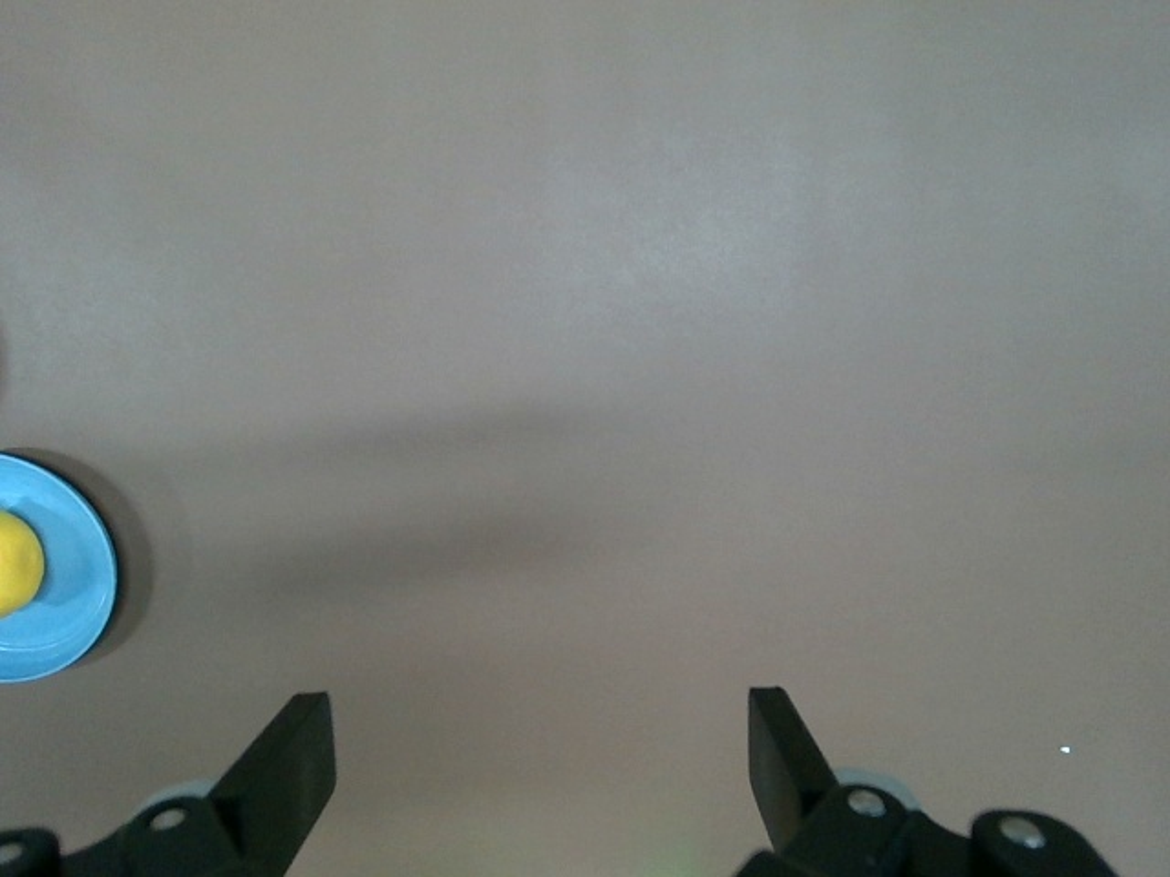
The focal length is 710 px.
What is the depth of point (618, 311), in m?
0.57
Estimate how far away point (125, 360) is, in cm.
57.1
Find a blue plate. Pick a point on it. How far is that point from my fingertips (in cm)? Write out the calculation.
Where the fingertips would meet: pixel (542, 698), depth ≈ 16.4 cm
Blue plate: pixel (53, 569), depth ≈ 58.7 cm
Forward = object depth − fingertip depth = 58.7 − 16.4 = 42.3 cm
Right of the fingertips ≈ -43.8 cm
Down from the fingertips ≈ 4.7 cm
Distance = √(forward² + right² + down²) = √(42.3² + (-43.8)² + 4.7²) = 61.1 cm
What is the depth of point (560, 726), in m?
0.63
